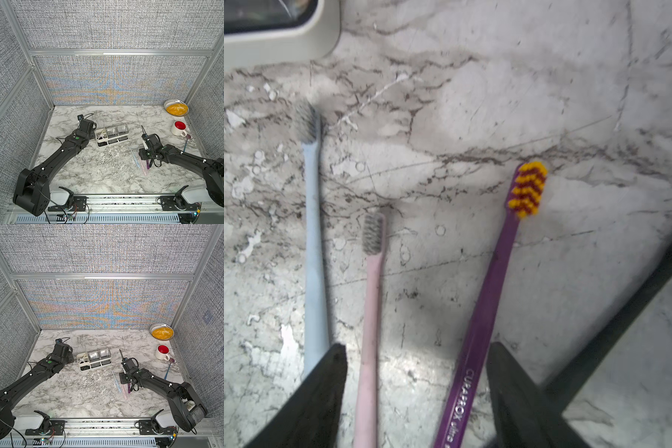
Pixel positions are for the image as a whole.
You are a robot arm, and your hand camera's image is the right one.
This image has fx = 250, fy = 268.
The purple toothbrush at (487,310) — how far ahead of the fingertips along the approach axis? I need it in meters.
0.028 m
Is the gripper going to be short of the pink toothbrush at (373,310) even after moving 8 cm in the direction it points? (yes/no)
no
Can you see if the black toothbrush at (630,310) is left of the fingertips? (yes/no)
no
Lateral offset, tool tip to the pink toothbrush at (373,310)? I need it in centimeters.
2.4 cm to the left
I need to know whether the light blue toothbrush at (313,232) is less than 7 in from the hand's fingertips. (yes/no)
yes
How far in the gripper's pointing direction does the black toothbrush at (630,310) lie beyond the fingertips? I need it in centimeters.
2.6 cm
